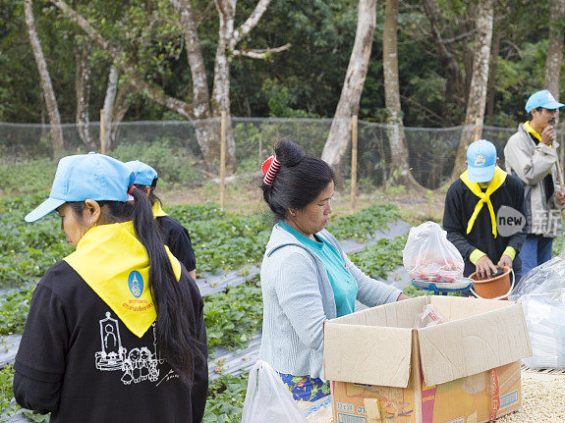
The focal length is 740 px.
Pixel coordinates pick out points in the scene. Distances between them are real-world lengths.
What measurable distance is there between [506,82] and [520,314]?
18664 millimetres

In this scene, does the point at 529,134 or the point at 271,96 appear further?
the point at 271,96

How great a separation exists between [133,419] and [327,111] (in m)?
20.3

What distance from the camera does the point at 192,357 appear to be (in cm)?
229

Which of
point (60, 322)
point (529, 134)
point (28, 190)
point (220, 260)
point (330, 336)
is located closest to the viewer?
point (60, 322)

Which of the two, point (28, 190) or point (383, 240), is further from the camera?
point (28, 190)

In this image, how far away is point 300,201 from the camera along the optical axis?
9.03ft

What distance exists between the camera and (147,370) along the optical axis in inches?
86.7

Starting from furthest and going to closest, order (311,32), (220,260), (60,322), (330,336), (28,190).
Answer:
(311,32)
(28,190)
(220,260)
(330,336)
(60,322)

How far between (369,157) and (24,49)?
1464cm

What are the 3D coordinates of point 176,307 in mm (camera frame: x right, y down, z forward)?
(-313, 285, 2213)

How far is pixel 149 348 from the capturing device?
2200mm

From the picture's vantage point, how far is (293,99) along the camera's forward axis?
20962mm

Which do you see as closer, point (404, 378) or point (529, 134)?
point (404, 378)

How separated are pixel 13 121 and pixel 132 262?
24608 mm

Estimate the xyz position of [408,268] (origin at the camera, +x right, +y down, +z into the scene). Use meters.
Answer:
(0.72, 0.32, 4.20)

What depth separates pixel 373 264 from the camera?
7.91m

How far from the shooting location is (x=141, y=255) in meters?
2.18

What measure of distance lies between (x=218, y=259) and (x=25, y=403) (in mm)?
5912

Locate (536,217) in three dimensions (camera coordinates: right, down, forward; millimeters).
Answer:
(1798, 41, 5171)

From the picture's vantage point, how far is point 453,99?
20789mm

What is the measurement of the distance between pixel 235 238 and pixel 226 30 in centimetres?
854

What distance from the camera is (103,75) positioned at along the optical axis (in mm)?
23458
